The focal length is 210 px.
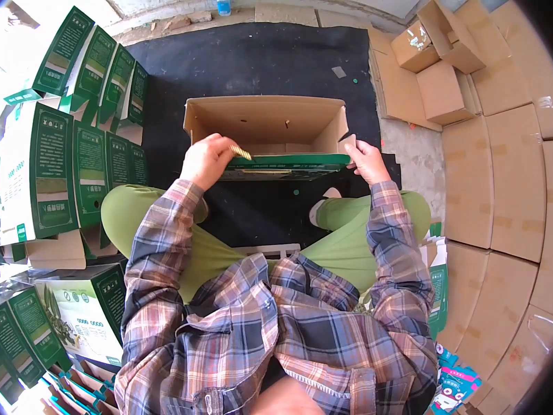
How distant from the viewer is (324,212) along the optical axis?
0.631 meters

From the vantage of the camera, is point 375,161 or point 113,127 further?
point 113,127

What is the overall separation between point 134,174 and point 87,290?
41.6 cm

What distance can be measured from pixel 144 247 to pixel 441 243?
1081 millimetres

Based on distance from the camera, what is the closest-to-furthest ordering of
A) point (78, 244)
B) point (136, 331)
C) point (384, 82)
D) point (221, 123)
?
point (136, 331) → point (78, 244) → point (221, 123) → point (384, 82)

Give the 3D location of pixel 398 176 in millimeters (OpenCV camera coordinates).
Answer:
(533, -132, 808)

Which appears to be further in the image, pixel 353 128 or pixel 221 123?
pixel 353 128

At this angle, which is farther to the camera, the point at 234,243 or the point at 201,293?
the point at 234,243

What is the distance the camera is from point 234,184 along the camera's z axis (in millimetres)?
743

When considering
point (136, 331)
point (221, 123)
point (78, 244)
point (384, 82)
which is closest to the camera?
point (136, 331)

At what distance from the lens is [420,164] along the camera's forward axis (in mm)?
817

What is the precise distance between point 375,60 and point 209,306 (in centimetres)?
107.5

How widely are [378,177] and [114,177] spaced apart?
26.18 inches

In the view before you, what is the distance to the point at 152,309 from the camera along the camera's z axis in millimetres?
238

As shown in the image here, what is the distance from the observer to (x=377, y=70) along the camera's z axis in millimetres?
703

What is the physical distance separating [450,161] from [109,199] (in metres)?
1.302

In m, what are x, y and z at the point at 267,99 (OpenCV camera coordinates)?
(-0.017, -0.245, 0.439)

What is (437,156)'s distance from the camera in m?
0.829

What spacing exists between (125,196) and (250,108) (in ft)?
1.088

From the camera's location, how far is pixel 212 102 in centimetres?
41.3

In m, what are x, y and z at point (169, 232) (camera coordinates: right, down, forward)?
(-0.169, 0.040, 0.305)

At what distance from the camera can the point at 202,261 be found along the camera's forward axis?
403mm

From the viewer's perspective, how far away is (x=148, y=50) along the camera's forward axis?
658 millimetres
